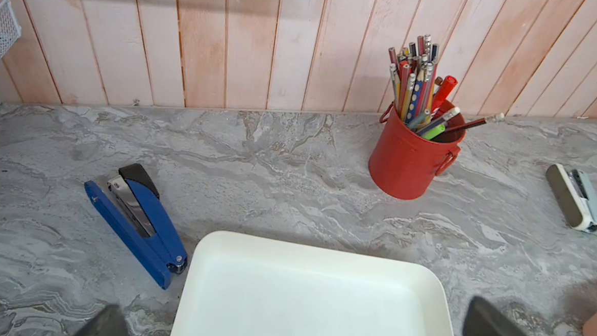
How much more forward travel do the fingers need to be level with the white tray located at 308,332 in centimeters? 15.7cm
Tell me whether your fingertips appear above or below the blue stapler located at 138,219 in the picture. Below
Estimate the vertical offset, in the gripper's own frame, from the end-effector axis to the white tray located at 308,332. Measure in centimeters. Down by 24.9cm
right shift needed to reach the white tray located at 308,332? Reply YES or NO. YES
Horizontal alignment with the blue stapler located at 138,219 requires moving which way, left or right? Left
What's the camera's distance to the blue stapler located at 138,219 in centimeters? 38.2cm
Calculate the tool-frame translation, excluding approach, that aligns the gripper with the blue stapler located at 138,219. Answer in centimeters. Left by 17.4cm and down by 17.8cm
